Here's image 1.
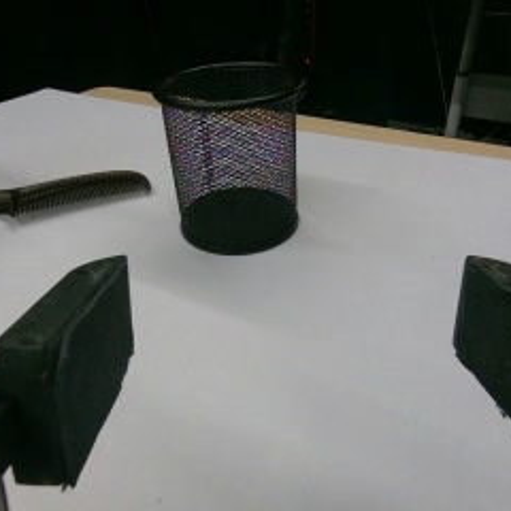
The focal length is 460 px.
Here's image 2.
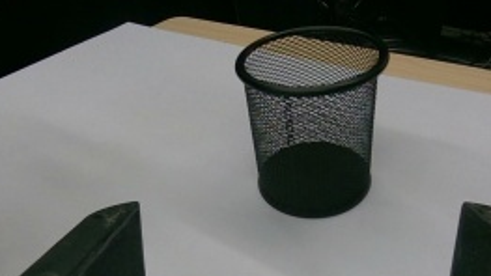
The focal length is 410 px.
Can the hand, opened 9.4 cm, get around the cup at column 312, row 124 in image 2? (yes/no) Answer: yes
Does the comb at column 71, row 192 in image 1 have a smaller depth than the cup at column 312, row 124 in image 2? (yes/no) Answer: no
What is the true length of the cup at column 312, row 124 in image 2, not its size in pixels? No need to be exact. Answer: about 13 cm
